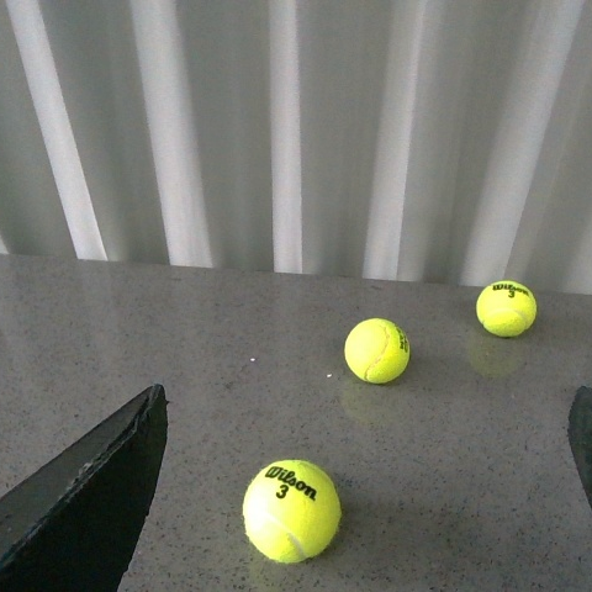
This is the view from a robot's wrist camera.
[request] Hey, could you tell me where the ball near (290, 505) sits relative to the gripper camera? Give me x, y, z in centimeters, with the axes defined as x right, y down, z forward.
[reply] -1.9, 13.3, 32.4
